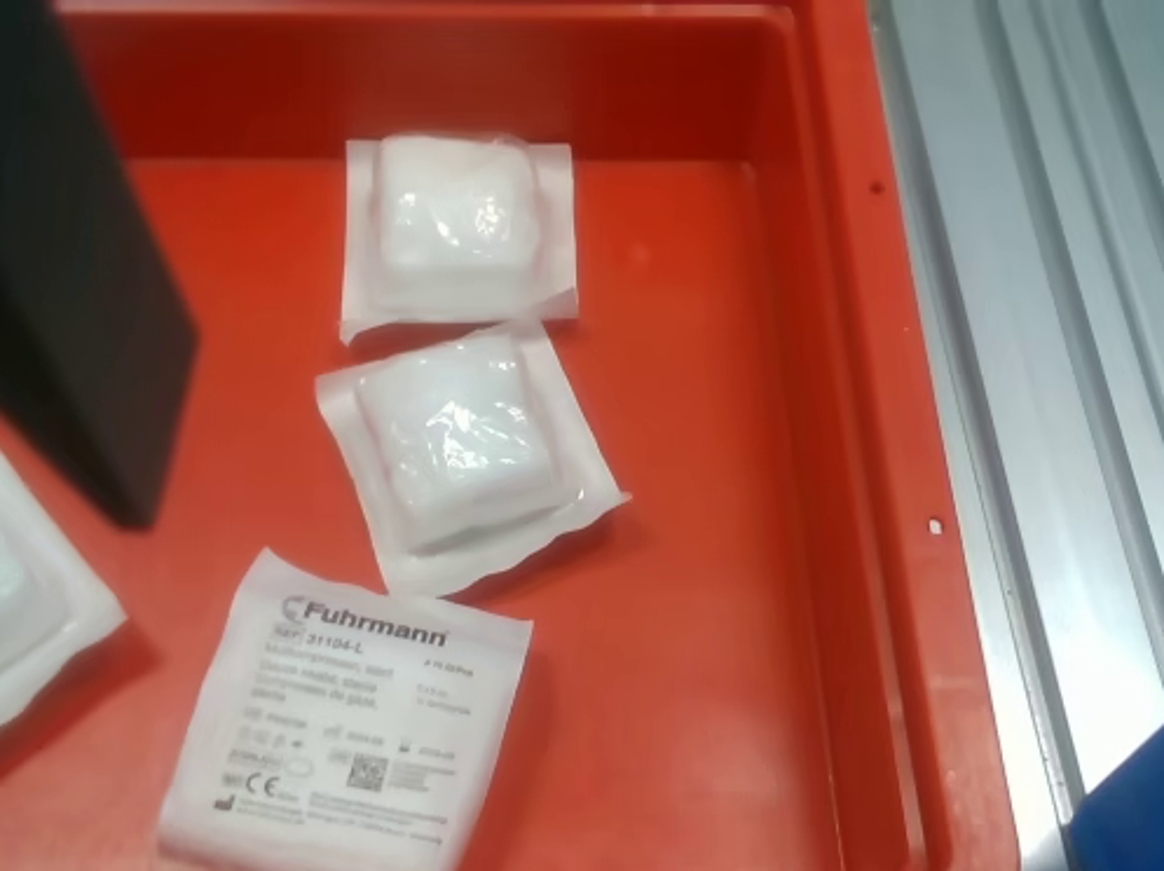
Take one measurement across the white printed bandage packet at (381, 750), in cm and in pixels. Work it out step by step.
Real span ≈ 7.2 cm
Edge pixels: (199, 700), (488, 780)
Span in pixels = √((488 − 199)² + (780 − 700)²) = 300 px
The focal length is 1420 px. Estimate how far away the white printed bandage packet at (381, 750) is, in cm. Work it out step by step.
Depth = focal length × real span ÷ span in pixels = 1420 × 7.2 ÷ 300 = 34.1 cm
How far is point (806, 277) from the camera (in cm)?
40.6
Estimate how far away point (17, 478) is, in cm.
39.3
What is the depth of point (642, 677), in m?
0.394
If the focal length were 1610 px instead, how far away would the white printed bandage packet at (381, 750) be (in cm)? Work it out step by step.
Depth = focal length × real span ÷ span in pixels = 1610 × 7.2 ÷ 300 = 38.6 cm
